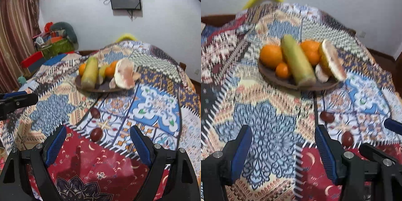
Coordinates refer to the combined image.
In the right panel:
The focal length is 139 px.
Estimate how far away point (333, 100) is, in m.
0.26
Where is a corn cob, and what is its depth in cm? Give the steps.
Position in the image: (298, 61)
Opposite edges: (287, 65), (306, 56)
Size in the image = sqrt((306 - 287)^2 + (65 - 56)^2) = 21 px
Real size: about 3.7 cm
Distance = focal length * real size / size in the image = 139 * 3.7 / 21 = 24.5 cm
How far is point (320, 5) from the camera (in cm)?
122.2
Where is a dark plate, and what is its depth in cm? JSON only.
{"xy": [271, 80], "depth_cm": 27.0}
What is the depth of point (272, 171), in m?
0.16
